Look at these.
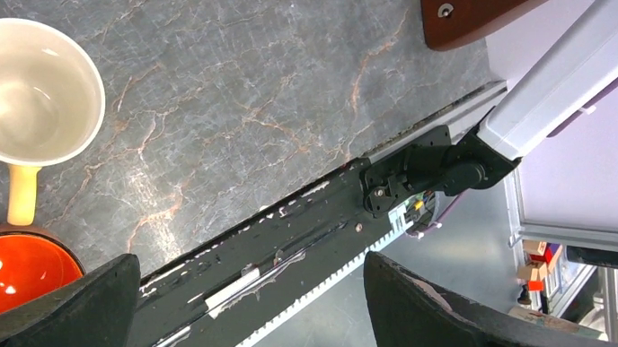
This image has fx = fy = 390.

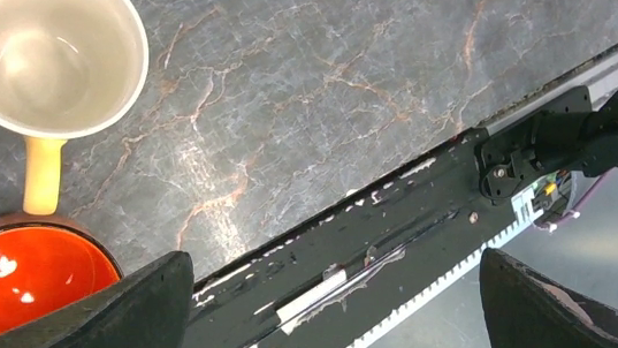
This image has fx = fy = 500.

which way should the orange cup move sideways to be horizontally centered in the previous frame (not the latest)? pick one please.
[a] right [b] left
[a]

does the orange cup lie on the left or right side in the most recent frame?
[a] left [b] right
[a]

